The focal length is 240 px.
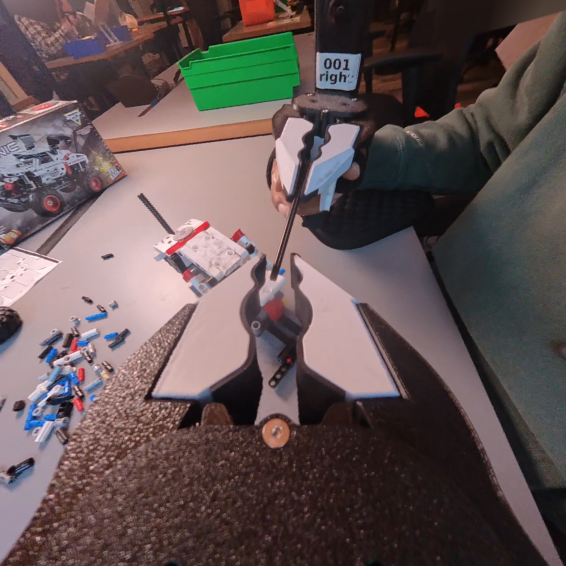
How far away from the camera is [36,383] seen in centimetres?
25.6

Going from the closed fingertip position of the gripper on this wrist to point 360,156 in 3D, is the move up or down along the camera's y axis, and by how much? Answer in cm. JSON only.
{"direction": "up", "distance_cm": 9.6}

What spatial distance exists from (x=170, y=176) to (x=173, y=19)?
4.593m

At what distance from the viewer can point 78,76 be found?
8.022ft

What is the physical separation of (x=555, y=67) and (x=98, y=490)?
1.295 ft

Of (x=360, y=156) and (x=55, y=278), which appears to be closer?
(x=360, y=156)

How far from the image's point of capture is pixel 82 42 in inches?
82.56

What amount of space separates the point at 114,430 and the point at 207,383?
22 mm

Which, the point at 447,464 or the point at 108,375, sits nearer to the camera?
the point at 447,464

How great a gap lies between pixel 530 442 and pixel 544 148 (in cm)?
22.4

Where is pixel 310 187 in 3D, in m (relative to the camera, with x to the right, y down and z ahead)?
(0.019, -0.065, 0.161)

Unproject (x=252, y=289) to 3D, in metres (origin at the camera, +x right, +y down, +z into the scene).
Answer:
(-0.013, 0.003, 0.104)

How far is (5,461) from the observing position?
0.213 meters

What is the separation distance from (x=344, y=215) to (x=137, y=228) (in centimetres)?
34.8

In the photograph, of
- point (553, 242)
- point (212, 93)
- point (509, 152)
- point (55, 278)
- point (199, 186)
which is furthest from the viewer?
point (212, 93)

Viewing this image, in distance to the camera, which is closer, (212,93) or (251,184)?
(251,184)

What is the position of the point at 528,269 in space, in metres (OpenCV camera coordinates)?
(0.186, -0.010, 0.180)

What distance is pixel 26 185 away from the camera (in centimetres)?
41.0

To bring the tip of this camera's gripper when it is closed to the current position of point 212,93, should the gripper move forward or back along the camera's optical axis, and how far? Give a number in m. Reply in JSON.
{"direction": "forward", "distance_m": 0.468}

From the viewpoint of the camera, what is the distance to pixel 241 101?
63.4cm

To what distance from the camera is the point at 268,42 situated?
0.698 m

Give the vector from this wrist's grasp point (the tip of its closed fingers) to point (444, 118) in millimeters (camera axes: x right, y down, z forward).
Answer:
(214, -204, 162)

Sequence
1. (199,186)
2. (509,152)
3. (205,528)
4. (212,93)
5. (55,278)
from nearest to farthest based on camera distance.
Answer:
(205,528)
(509,152)
(55,278)
(199,186)
(212,93)

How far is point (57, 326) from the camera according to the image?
30.0 centimetres

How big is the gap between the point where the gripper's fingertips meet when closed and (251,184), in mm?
349

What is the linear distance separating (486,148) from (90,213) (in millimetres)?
647

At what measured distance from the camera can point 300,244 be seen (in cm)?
33.6
